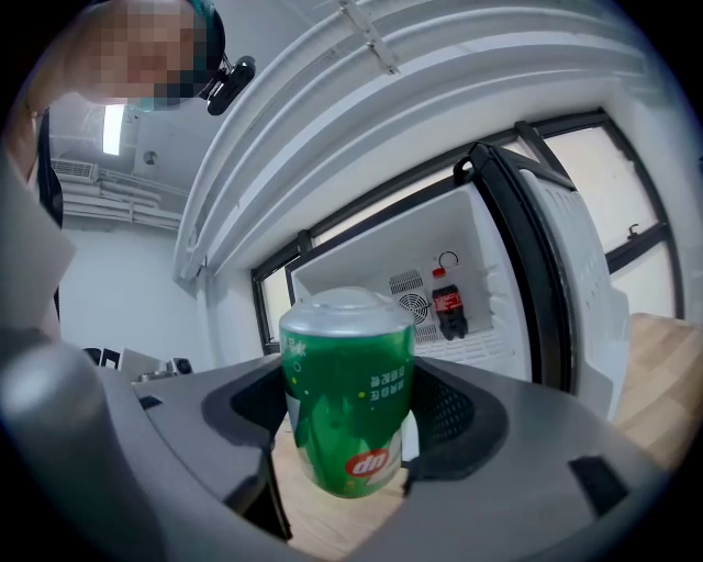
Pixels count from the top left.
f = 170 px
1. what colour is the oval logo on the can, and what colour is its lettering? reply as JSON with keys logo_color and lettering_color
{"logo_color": "red", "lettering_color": "white"}
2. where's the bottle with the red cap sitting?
It's inside the open mini fridge, next to the round vent.
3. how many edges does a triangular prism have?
9 edges
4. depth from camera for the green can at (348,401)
The camera is 5.5 cm from the green can at (348,401).
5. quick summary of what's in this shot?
A gripper holds a green soda can in front of an open white mini fridge with a dark soda bottle inside, in a white room with windows.
